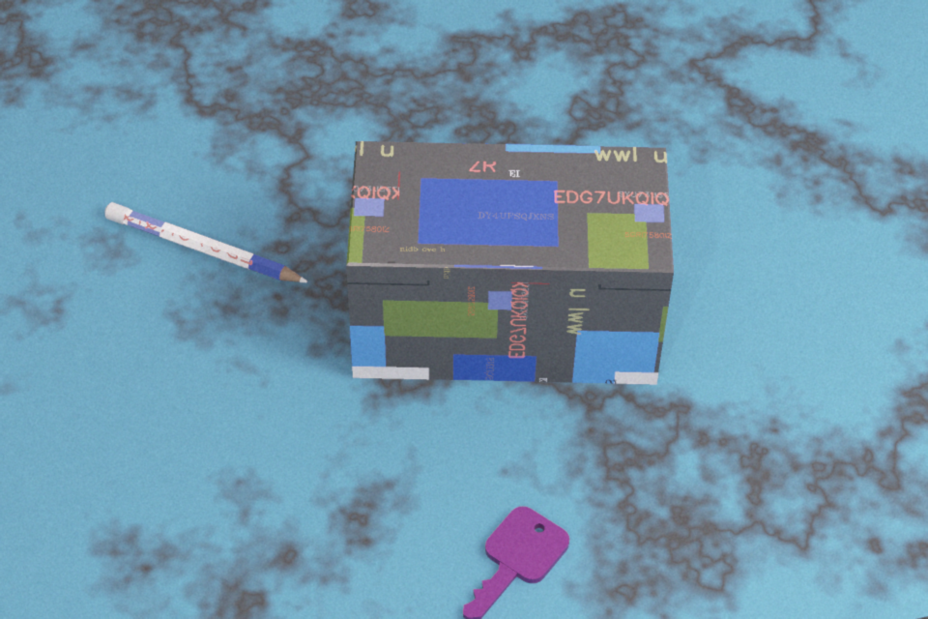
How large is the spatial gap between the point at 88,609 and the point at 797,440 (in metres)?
0.274

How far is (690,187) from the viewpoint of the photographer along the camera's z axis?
813mm

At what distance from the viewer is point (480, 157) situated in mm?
726

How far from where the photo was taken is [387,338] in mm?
728

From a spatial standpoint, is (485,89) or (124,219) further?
(485,89)

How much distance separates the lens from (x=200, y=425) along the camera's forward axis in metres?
0.734

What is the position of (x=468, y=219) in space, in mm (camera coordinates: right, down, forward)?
(2, -34, 706)

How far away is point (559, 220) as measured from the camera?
2.319 ft

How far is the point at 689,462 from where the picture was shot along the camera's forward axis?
72.6 centimetres

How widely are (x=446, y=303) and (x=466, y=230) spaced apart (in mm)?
29

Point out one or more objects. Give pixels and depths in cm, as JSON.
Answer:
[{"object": "box", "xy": [508, 262], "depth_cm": 69.4}]

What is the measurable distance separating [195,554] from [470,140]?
0.760 ft

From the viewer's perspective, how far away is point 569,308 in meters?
0.710

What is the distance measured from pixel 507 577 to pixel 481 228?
0.128 meters

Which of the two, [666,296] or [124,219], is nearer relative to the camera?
[666,296]

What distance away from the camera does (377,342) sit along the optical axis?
730 mm

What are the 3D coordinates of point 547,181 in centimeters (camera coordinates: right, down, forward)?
(3.2, -4.8, 71.8)

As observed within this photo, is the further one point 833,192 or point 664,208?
point 833,192
